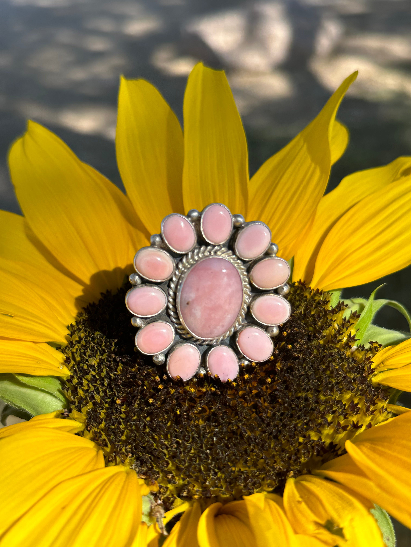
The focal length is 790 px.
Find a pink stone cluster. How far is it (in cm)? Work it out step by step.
Location: (209, 294)
Opposite edges: (184, 381), (232, 215)
Span in pixels = √((232 − 184)² + (381 − 215)²) = 173 px
Actual span ≈ 4.1 cm
Depth = focal length × actual span ÷ span in pixels = 790 × 4.1 ÷ 173 = 18.7 cm
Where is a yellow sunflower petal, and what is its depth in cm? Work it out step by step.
Location: (297, 179)
Opposite edges: (274, 239), (353, 74)
Span in pixels = √((353 − 274)² + (239 − 74)²) = 183 px
Actual span ≈ 4.9 cm
Depth = focal length × actual span ÷ span in pixels = 790 × 4.9 ÷ 183 = 21.2 cm
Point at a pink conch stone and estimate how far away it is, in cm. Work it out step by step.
Location: (211, 297)
Opposite edges: (202, 337), (219, 257)
Span in pixels = √((219 − 202)² + (337 − 257)²) = 82 px
Actual span ≈ 1.9 cm
Depth = focal length × actual span ÷ span in pixels = 790 × 1.9 ÷ 82 = 18.3 cm
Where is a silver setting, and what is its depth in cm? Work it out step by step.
Location: (181, 278)
Opposite edges: (192, 339), (217, 245)
Span in pixels = √((217 − 192)² + (339 − 245)²) = 97 px
Actual span ≈ 2.3 cm
Depth = focal length × actual span ÷ span in pixels = 790 × 2.3 ÷ 97 = 18.7 cm
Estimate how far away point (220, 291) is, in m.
0.187
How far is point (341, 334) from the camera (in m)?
0.197
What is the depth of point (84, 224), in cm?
20.9
